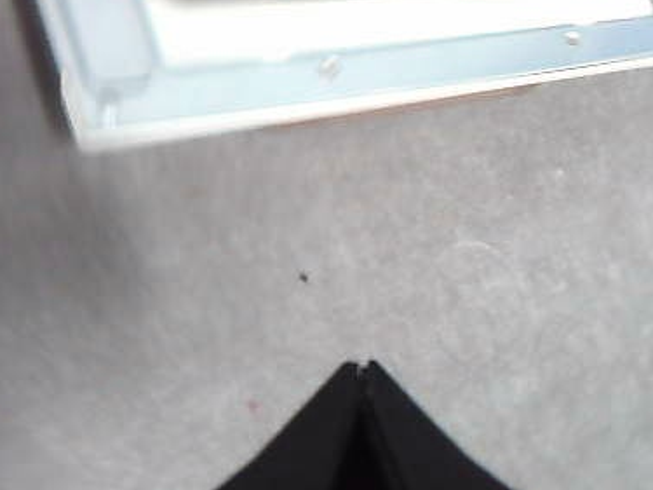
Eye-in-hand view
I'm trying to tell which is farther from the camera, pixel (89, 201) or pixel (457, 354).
It's pixel (457, 354).
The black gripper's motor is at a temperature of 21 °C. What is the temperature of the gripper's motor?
21 °C
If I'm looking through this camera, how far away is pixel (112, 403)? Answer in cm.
Its depth is about 25.0cm.
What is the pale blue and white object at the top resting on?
A grey speckled surface
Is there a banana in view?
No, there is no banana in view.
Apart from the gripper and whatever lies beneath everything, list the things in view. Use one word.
Frame
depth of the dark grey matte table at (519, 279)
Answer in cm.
It's 33.6cm away.
